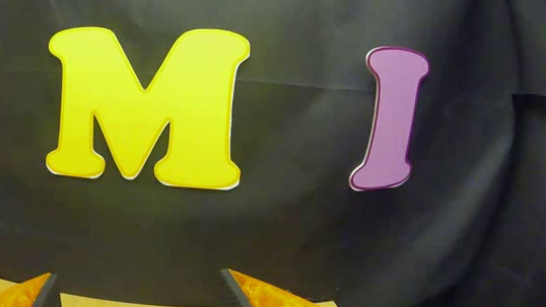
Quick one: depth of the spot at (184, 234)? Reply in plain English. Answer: Somewhere near 60.5 cm.
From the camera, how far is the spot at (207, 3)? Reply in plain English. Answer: Estimated at 54.7 cm.
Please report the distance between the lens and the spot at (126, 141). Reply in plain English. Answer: 53.8 cm or so.
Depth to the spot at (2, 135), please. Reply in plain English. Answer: Close to 47.0 cm.
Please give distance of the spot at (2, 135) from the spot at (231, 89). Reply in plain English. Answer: Close to 46.9 cm.
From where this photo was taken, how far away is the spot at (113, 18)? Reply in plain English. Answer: I'd say 50.1 cm.
